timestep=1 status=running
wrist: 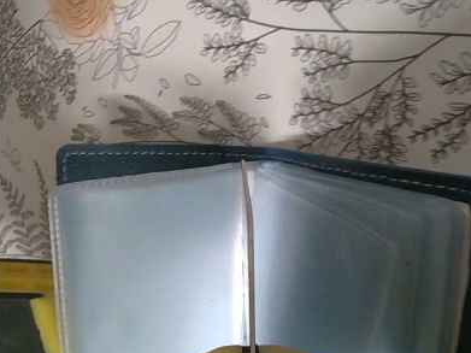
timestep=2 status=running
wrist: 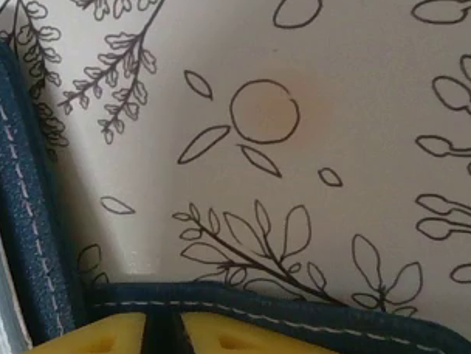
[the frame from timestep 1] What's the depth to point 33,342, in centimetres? 13.6 centimetres.
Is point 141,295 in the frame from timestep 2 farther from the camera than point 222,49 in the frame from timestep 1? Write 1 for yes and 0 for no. 0
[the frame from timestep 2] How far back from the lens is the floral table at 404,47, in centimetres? 7.1 centimetres.
